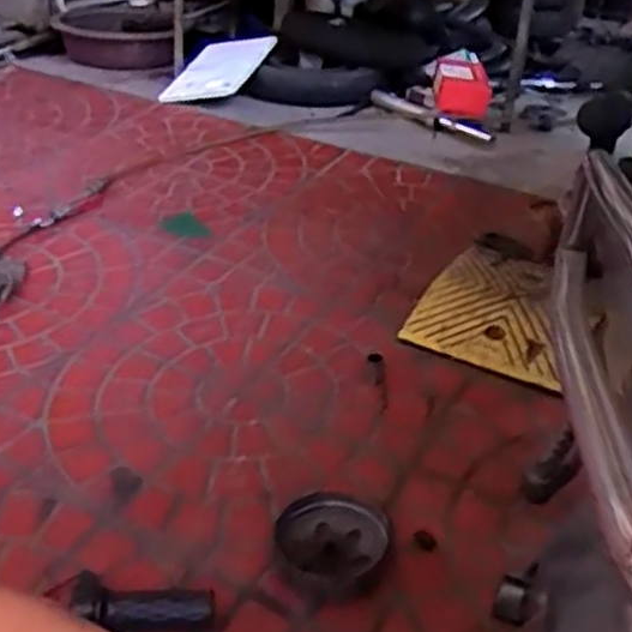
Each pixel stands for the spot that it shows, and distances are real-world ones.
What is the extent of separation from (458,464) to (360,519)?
0.157m

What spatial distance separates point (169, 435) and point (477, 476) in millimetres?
380

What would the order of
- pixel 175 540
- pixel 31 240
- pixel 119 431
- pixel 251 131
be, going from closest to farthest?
1. pixel 175 540
2. pixel 119 431
3. pixel 31 240
4. pixel 251 131

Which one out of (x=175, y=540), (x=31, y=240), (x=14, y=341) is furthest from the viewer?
(x=31, y=240)

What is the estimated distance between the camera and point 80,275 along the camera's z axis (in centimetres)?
137.9

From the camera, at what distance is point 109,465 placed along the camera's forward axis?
103.8cm

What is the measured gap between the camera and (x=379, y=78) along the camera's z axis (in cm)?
203.4

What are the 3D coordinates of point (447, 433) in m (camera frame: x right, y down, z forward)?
(0.164, 0.145, 1.081)

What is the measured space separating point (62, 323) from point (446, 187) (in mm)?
772

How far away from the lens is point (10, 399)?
43.79 inches

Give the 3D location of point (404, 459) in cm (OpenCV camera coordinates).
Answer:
(10.4, 16.7, 102.1)

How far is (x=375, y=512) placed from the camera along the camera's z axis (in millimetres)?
945

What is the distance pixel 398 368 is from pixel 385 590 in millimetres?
368

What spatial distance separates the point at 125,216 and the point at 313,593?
2.782ft

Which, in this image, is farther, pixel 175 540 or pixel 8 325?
pixel 8 325

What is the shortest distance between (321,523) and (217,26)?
1766mm

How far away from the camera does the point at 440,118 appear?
1.911 m

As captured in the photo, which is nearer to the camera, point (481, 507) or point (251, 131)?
point (481, 507)

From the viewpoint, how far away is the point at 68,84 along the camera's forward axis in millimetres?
2024

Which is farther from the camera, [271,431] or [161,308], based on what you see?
[161,308]

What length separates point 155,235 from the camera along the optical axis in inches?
58.22

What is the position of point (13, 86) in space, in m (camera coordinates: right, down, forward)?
(-0.712, -0.539, 1.997)

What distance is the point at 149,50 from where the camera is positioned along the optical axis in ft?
7.029
